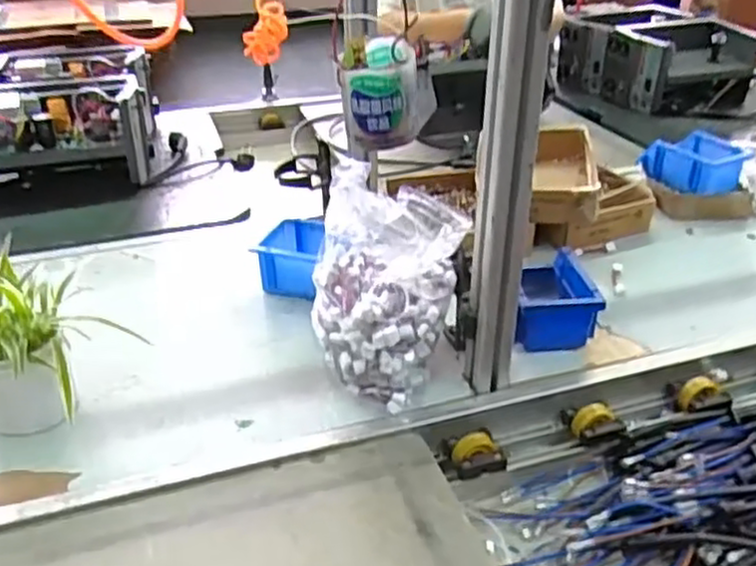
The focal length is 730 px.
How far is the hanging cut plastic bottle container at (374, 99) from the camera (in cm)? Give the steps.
Edges: (379, 36), (379, 149)
Physical span ~ 9.2 cm
Span in the image = 149 - 36 = 113 px
Distance from the camera = focal length * physical span / span in the image = 730 * 9.2 / 113 = 59.4 cm
